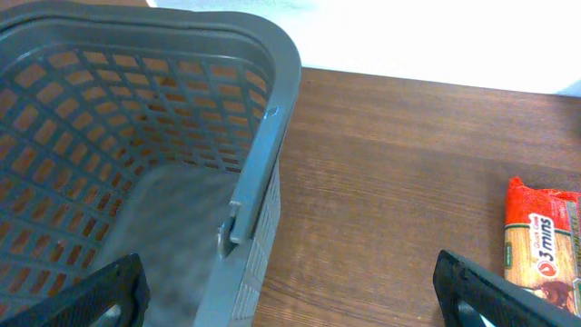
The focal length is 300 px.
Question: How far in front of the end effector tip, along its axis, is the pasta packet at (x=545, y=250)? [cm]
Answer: The gripper's remaining advance to be level with the pasta packet at (x=545, y=250) is 19.9 centimetres.

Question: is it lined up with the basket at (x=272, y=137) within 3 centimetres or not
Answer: yes

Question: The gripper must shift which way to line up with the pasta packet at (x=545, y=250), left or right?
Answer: The pasta packet at (x=545, y=250) is positioned to the gripper's right.

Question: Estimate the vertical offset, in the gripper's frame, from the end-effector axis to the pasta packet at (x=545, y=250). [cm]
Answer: The up/down move of the end effector in its own frame that lines it up with the pasta packet at (x=545, y=250) is 17.5 centimetres down.

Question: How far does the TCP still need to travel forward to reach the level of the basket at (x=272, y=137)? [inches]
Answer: In the gripper's forward direction, the gap from the tips to the basket at (x=272, y=137) measures 3.8 inches.

